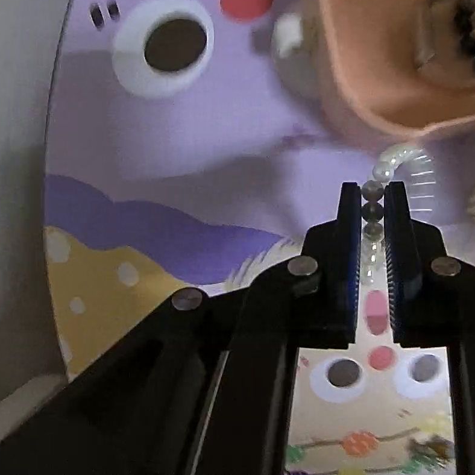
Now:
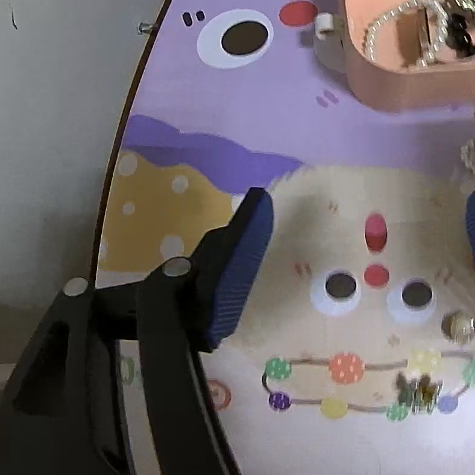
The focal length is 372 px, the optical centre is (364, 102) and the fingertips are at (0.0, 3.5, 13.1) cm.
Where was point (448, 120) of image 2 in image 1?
[450, 157]
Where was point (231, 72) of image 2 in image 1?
[164, 103]
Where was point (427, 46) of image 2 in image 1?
[427, 61]
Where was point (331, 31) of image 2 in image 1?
[300, 45]
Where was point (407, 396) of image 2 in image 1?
[419, 455]
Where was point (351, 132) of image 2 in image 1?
[334, 187]
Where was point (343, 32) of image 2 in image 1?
[316, 41]
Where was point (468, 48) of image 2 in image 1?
[474, 55]
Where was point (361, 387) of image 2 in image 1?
[375, 455]
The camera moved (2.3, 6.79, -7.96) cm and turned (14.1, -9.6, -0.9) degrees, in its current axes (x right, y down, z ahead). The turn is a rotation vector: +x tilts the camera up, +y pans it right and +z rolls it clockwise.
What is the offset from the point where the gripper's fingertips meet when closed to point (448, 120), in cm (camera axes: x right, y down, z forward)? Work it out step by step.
Same point in image 1: (450, 157)
Lens distortion: small
With the camera's turn undone = (450, 157) rotated by (-14.1, 9.6, 0.9) degrees = (527, 265)
Shift in y = 265 − 120 = 145 px
Pixels from centre = 265 − 102 = 163 px
Depth = (focal length × move down − pixels from centre × move ahead) / shift = (372 × 6.79 − 163 × (-7.96)) / 145 = (2525.88 − (-1297.48)) / 145 = 3823.36 / 145 = 26.4 cm
Right of the camera ≈ 6.1 cm
Down from the camera ≈ 1.4 cm
From the fingertips = (right, down, depth) − fingertips = (6.1, 1.4, 26.4) − (0.0, 3.5, 13.1) = (6.1, -2.1, 13.3) cm
Would the fingertips close on that exact spot? no
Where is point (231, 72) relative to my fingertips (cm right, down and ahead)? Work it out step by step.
Same point in image 1: (164, 103)
Lens distortion: large, but it has little effect on this depth
With the camera's turn undone = (164, 103) rotated by (-14.1, 9.6, 0.9) degrees = (233, 191)
Shift in y = 191 − 72 = 119 px
Pixels from centre = 191 − 102 = 89 px
Depth = (focal length × move down − pixels from centre × move ahead) / shift = (372 × 6.79 − 89 × (-7.96)) / 119 = (2525.88 − (-708.44)) / 119 = 3234.32 / 119 = 27.2 cm
Right of the camera ≈ -10.2 cm
Down from the camera ≈ -2.3 cm
From the fingertips = (right, down, depth) − fingertips = (-10.2, -2.3, 27.2) − (0.0, 3.5, 13.1) = (-10.2, -5.8, 14.1) cm
Would the fingertips close on that exact spot? no
